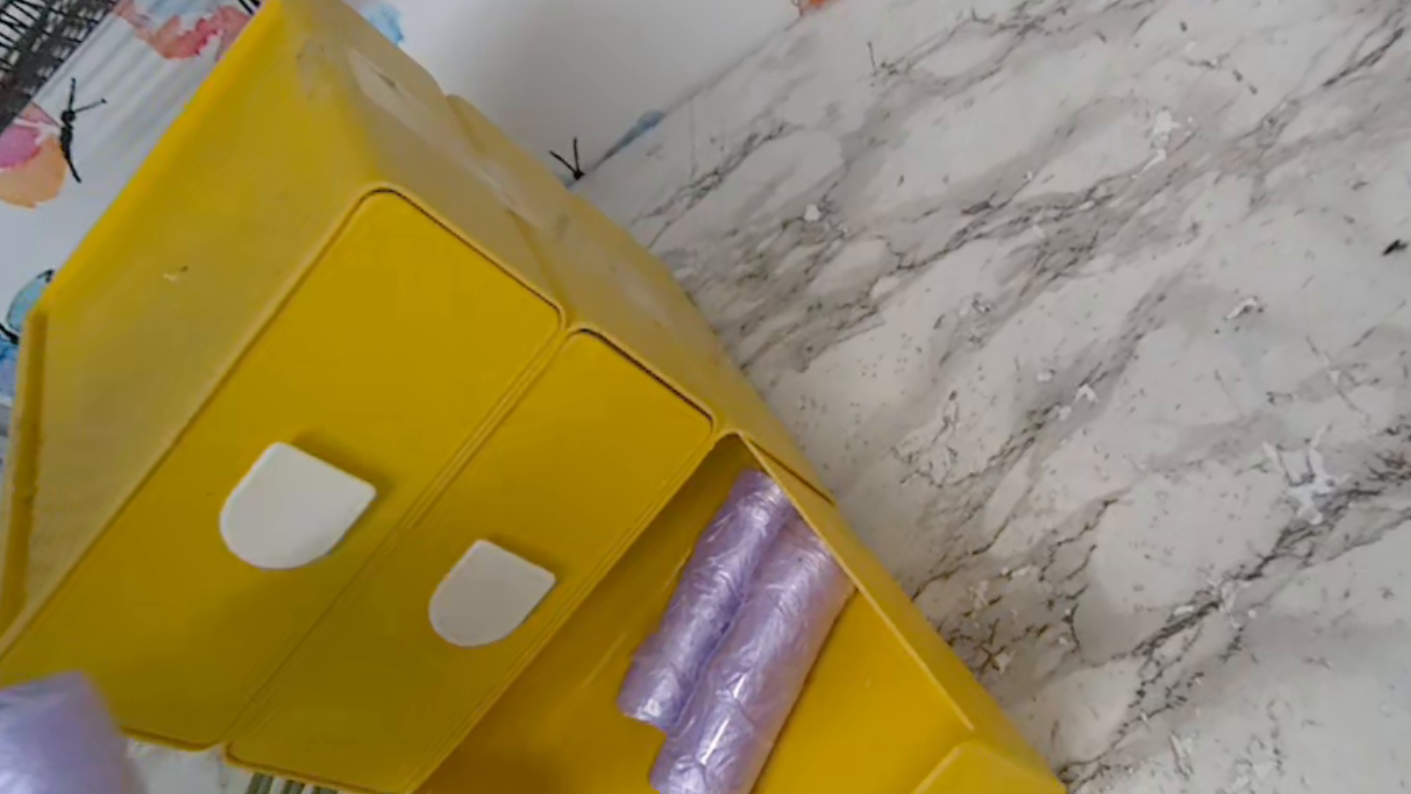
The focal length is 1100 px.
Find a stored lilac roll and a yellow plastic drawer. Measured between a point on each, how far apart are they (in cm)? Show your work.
Stored lilac roll: at (735, 714), depth ~ 39.5 cm
Yellow plastic drawer: at (374, 701), depth ~ 38.4 cm
Offset across the image ~ 12.5 cm
Depth offset = 39.5 - 38.4 = 1.1 cm
Straight-line distance = sqrt(offset across the image**2 + depth offset**2) = sqrt(12.5**2 + 1.1**2) = 12.5 cm
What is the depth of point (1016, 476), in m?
0.409
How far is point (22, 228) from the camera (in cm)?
69.8
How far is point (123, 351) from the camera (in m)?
0.369
